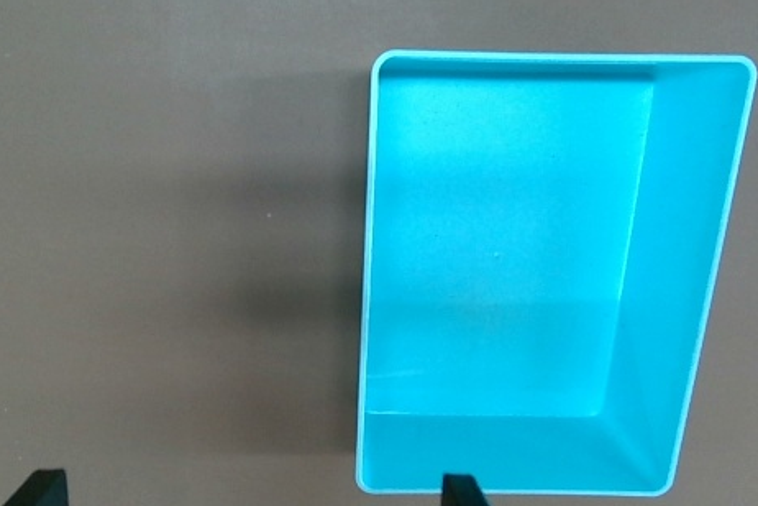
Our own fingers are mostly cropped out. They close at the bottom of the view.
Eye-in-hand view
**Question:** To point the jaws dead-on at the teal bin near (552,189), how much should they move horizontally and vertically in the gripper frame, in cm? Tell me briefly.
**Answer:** Shift 21.7 centimeters right and 7.5 centimeters up.

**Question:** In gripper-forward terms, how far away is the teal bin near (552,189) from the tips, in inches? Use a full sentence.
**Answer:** For the fingertips to be even with the teal bin near (552,189), the arm must advance 14.2 inches.

